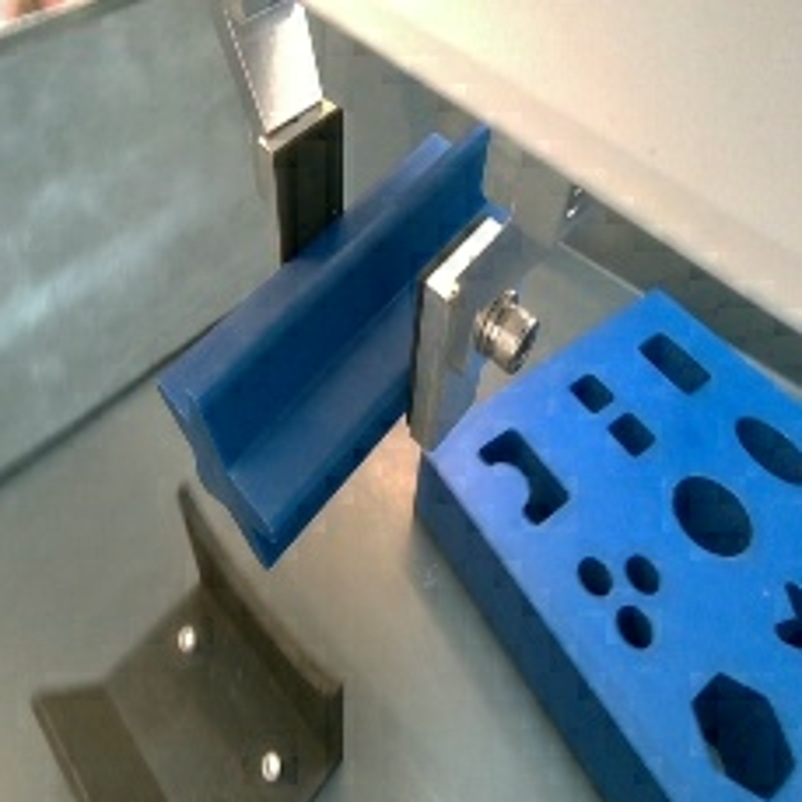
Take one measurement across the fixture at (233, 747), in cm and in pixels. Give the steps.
Actual size ≈ 12.4 cm
Edge pixels: (119, 667), (311, 801)
Apparent size = √((311 − 119)² + (801 − 667)²) = 234 px
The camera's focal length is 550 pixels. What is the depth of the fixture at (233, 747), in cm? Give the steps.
Depth = focal length × actual size ÷ apparent size = 550 × 12.4 ÷ 234 = 29.1 cm
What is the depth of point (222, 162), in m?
0.477
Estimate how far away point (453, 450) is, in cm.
33.6
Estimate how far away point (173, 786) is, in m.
0.280
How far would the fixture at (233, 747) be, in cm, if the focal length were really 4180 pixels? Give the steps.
Depth = focal length × actual size ÷ apparent size = 4180 × 12.4 ÷ 234 = 221.5 cm
